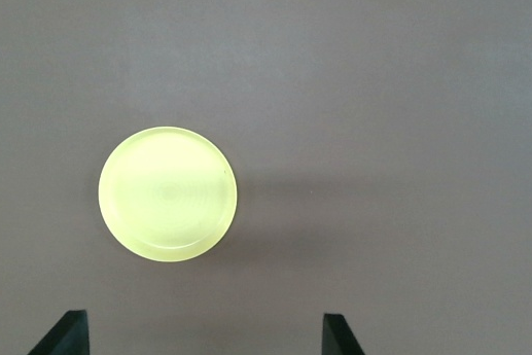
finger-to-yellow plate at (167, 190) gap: 39.5 cm
